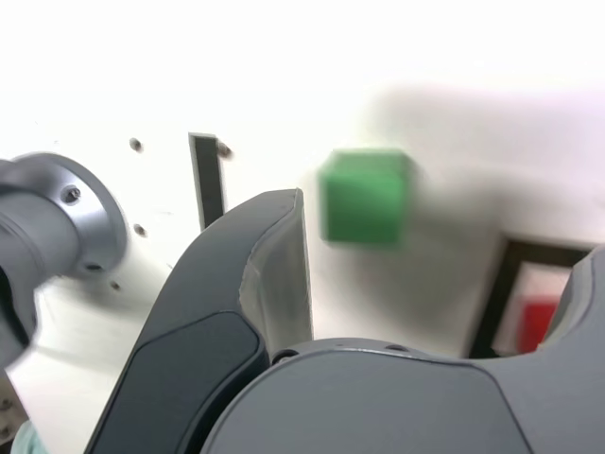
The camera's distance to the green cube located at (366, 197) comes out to 7.0 inches.
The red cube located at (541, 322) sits 8.4 inches from the camera.
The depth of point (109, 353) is 14.3 inches.
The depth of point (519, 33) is 6.6 inches.
